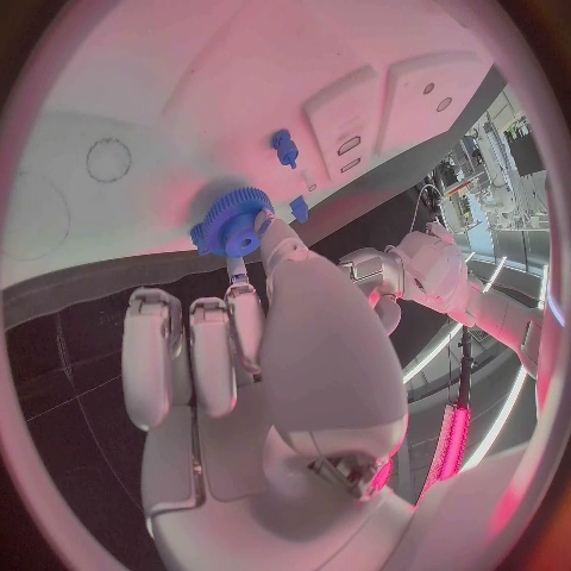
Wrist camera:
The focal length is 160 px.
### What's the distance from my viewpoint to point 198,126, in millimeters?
62 millimeters.

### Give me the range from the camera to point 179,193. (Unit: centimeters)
9.6 centimeters.

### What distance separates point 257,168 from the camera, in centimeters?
11.9 centimeters.

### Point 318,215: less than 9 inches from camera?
No.

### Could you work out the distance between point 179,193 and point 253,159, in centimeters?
6.0 centimeters.

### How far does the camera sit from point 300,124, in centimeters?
9.2 centimeters.

